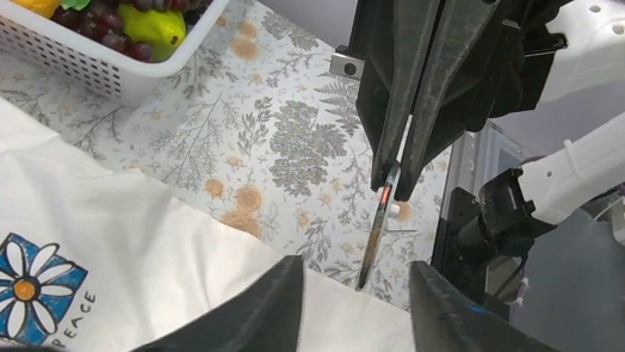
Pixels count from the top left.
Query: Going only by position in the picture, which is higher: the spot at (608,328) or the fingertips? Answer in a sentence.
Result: In the picture, the fingertips appear higher than the spot at (608,328).
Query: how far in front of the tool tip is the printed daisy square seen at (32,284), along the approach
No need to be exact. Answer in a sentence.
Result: Looking down the gripper's axis, the fingertips are behind the printed daisy square seen at (32,284) by 116mm.
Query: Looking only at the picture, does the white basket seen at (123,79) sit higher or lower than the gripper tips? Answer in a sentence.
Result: The white basket seen at (123,79) is higher in the picture.
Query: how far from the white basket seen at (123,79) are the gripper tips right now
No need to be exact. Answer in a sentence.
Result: The straight-line distance between the gripper tips and the white basket seen at (123,79) is 405mm.
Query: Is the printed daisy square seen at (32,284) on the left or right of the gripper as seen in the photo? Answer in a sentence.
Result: Relative to the end effector, the printed daisy square seen at (32,284) falls on the left.
